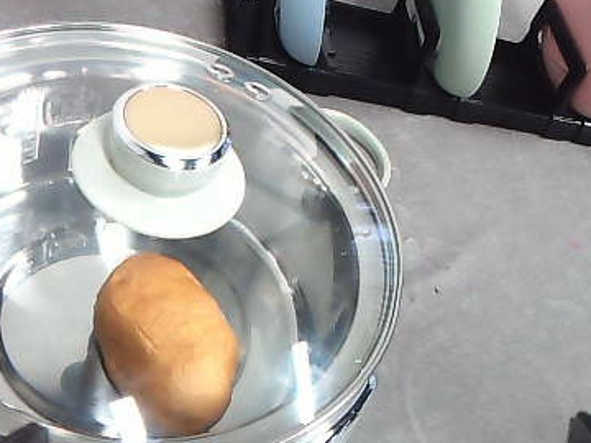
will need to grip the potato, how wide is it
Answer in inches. about 3.2 inches
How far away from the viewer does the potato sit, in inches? about 13.4 inches
